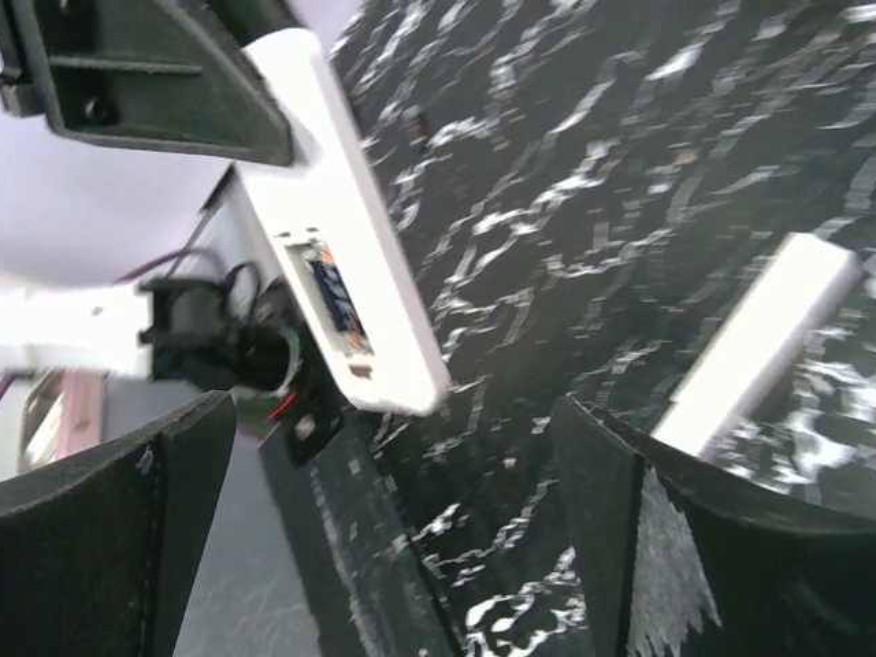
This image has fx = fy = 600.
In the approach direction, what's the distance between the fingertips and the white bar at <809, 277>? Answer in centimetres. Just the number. 11.2
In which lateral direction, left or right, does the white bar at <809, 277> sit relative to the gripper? right
